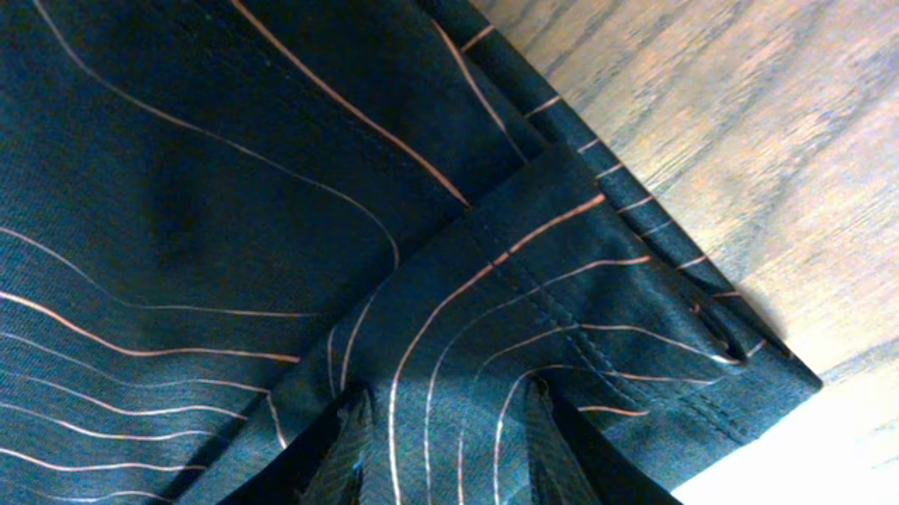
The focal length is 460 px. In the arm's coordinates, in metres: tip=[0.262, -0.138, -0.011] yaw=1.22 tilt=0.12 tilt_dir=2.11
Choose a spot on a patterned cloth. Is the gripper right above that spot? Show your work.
Patterned cloth: pixel (323, 212)
Where the gripper would land: (442, 400)
Error right in the image ≈ -0.022 m
Error up in the image ≈ 0.043 m
Image right, in the arm's axes = (cos(yaw), sin(yaw)) = (cos(1.22), sin(1.22)) = (0.344, 0.939)
Image up, in the arm's axes = (-sin(yaw), cos(yaw)) = (-0.939, 0.344)
Move = error right × image right + error up × image up = -0.022 × (0.344, 0.939) + 0.043 × (-0.939, 0.344) = (-0.048, -0.006) m
New position = tip + move = (0.262, -0.138) + (-0.048, -0.006) = (0.214, -0.144) m
Length of the move = √((-0.048)² + (-0.006)²) = 0.048 m
Lined up (within 0.02 m)? 0.048 ≥ 0.02, so no
